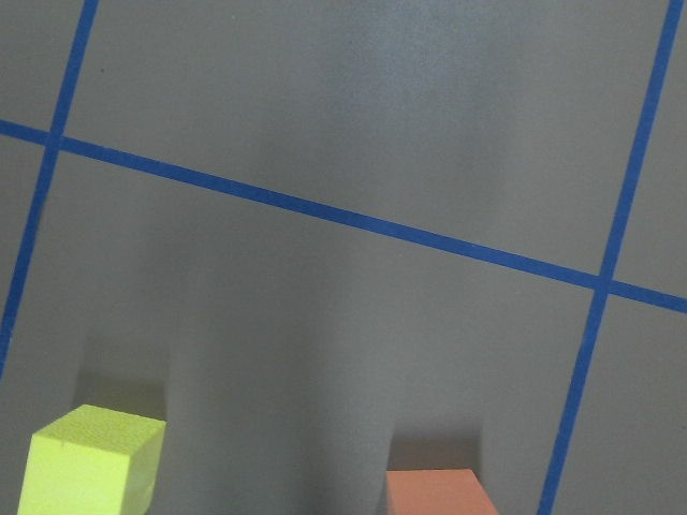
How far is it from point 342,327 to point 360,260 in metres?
0.049

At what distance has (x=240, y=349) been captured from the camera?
0.350 meters

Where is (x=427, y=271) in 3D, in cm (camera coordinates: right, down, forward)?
(5.9, 1.1, 34.8)

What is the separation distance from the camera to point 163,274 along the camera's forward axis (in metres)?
0.349

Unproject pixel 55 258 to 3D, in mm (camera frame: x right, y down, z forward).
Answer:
(-204, 2, 350)

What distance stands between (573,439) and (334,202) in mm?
238

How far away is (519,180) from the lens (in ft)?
1.139

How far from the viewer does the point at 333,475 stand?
35.0cm

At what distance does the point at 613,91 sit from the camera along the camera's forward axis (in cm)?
34.6

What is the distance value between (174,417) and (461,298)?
0.219m

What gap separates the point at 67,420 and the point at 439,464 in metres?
0.251

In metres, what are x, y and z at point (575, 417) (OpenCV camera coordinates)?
(0.164, 0.115, 0.349)

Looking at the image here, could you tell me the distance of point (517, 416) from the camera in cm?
34.9

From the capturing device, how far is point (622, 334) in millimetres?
348

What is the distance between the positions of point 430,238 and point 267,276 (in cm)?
11.8

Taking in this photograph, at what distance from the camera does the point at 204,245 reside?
34.9 centimetres

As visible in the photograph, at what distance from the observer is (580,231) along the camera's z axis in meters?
0.347

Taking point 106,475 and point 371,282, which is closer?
point 106,475

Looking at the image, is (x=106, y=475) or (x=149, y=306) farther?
(x=149, y=306)

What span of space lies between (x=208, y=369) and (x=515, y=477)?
0.755ft

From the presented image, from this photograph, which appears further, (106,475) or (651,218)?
(651,218)
